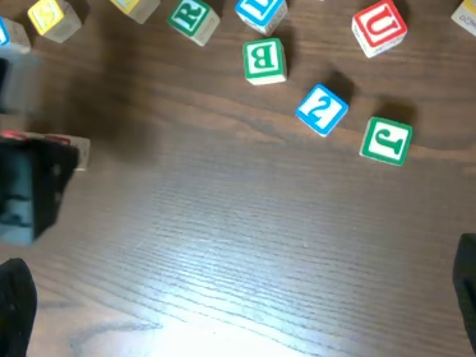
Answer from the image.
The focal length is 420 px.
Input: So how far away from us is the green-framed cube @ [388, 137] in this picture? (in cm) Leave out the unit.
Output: 30.1
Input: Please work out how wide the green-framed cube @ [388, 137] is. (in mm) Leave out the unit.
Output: 31
